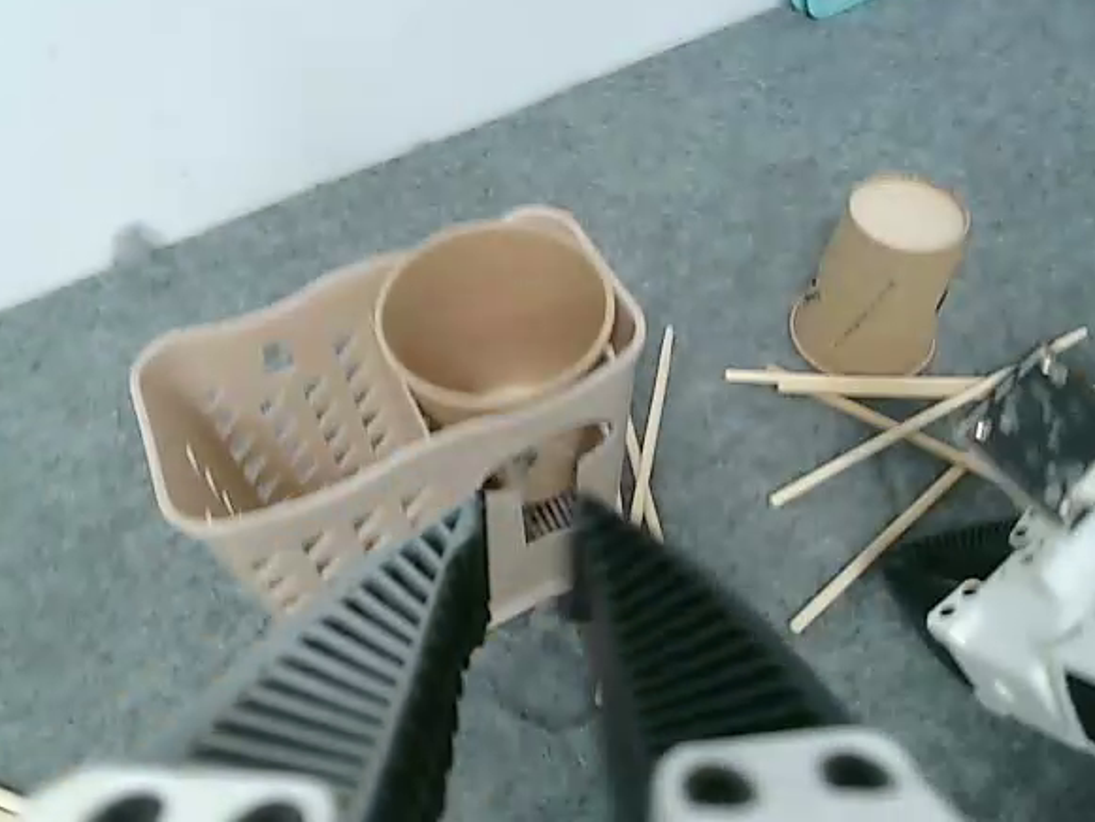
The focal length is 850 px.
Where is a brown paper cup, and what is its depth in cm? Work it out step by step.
Pixel: (864, 317)
Edge pixels: (850, 371), (908, 178)
Size in the image = √((908 - 850)² + (371 - 178)²) = 202 px
True size ≈ 9.5 cm
Depth = focal length · true size / size in the image = 850 · 9.5 / 202 = 40.0 cm
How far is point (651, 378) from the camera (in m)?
0.442
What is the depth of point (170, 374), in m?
0.285
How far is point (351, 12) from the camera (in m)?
0.496
